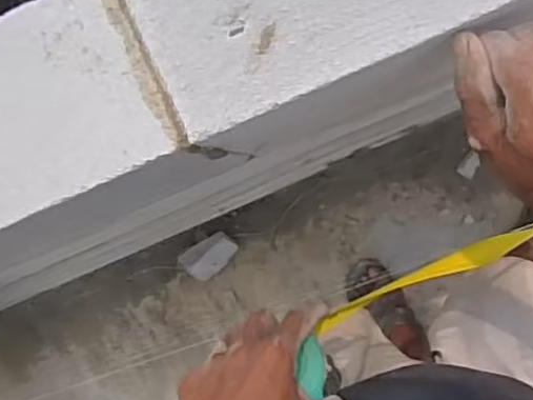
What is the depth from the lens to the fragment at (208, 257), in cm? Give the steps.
Edges: (185, 274), (233, 239)
Actual size parallel to the image plane ~ 11.8 cm
Size in the image = sqrt((233 - 185)**2 + (274 - 239)**2) = 59 px
Focal length ~ 680 px
Depth = focal length * actual size / size in the image = 680 * 11.8 / 59 = 136.0 cm
